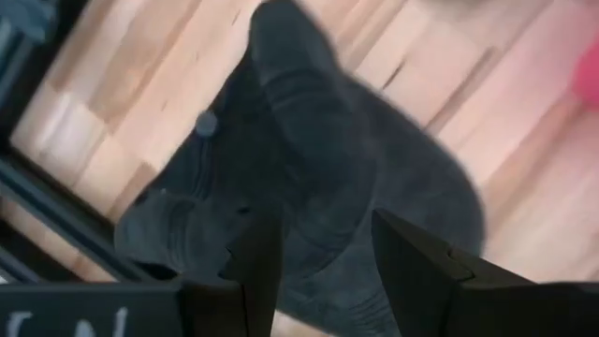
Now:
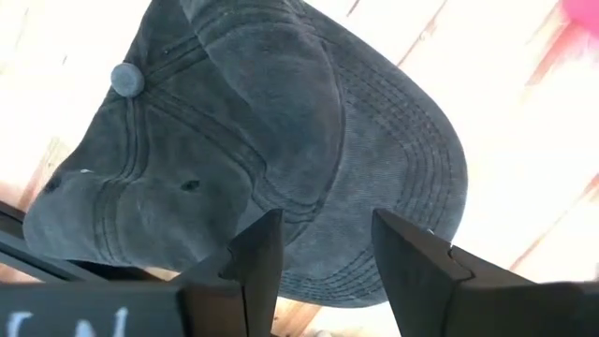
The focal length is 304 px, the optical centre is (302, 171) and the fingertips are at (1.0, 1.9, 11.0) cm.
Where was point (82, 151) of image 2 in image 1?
[165, 174]
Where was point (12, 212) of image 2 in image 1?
[102, 219]
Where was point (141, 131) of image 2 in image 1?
[210, 165]
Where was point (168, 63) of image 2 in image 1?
[240, 113]
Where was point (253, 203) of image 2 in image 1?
[294, 230]
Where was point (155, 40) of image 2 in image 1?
[234, 94]
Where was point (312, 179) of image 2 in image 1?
[345, 215]
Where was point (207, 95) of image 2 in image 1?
[267, 141]
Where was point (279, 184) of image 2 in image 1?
[317, 216]
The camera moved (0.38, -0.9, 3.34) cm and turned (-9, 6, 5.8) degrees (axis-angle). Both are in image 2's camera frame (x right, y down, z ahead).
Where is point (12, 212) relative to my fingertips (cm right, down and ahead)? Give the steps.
Match in image 1: (102, 219)
Lens distortion: small
With the camera's turn undone = (102, 219) rotated by (9, -6, -5.8) degrees = (61, 195)
Shift in x = 61 - 12 = 49 px
Pixels from centre = 61 - 302 = -241 px
Depth = (focal length * move right - pixels from centre * move ahead) / shift = (304 * 0.38 - (-241) * 3.34) / 49 = (115.52 - (-804.94)) / 49 = 920.46 / 49 = 18.8 cm
Right of the camera ~ -18.1 cm
Down from the camera ~ 2.6 cm
Offset = (right, down, depth) - fingertips = (-18.1, 2.6, 18.8) - (1.0, 1.9, 11.0) = (-19.1, 0.7, 7.8) cm
Is that point where the fingertips would close? no
